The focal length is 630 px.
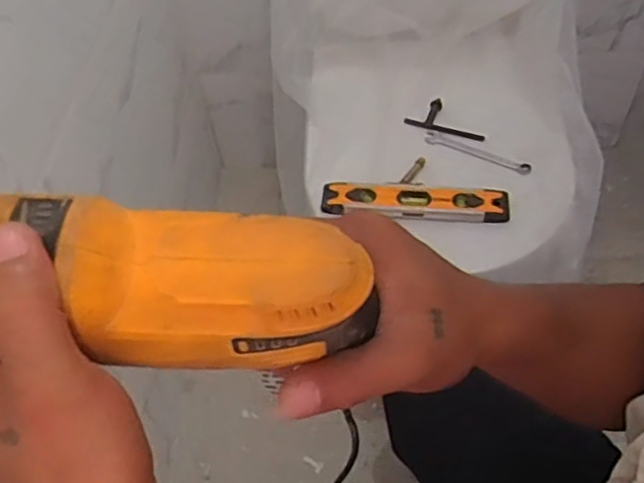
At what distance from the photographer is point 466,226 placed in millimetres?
746

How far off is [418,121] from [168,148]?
0.51 meters

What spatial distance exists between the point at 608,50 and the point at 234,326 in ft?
3.96

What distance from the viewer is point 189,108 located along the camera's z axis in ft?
3.86

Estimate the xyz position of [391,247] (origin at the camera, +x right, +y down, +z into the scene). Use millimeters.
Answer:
(32, 3, 293)

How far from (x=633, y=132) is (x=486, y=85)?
0.65 meters

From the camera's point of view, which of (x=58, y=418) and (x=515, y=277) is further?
(x=515, y=277)

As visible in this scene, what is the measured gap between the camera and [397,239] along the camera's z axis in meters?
0.29

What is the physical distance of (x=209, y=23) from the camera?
1126mm

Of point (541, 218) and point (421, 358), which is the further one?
point (541, 218)

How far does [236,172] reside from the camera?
137.4cm

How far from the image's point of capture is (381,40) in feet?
2.94

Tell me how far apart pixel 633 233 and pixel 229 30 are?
84.3 cm

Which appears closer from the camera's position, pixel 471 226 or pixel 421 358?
pixel 421 358

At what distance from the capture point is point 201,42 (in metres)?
1.15

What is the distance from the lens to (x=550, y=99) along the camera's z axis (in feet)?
2.68

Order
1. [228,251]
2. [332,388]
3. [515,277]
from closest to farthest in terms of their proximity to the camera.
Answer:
[228,251] → [332,388] → [515,277]

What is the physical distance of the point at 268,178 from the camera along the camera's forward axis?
1.38 meters

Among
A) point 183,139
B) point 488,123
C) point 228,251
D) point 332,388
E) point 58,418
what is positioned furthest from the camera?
point 183,139

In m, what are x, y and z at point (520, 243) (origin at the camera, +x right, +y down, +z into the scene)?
(0.229, 0.003, 0.732)

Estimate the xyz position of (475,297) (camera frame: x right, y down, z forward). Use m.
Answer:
(0.075, 0.027, 0.310)

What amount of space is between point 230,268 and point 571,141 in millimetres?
657

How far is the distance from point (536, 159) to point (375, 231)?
56.4cm
